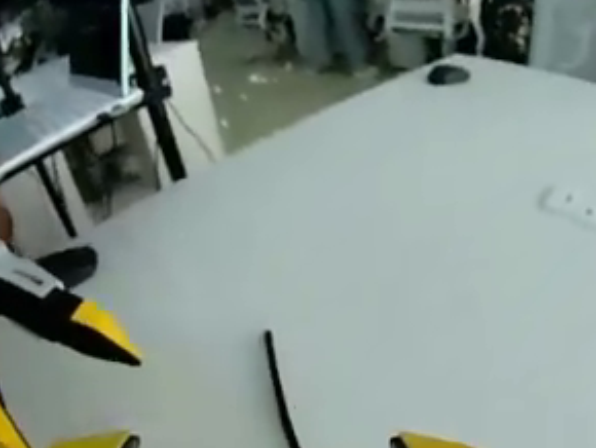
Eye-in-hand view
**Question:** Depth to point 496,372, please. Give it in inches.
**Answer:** 11.7 in

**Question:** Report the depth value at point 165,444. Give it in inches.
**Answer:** 11.0 in

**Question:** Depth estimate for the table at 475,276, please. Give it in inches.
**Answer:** 15.2 in

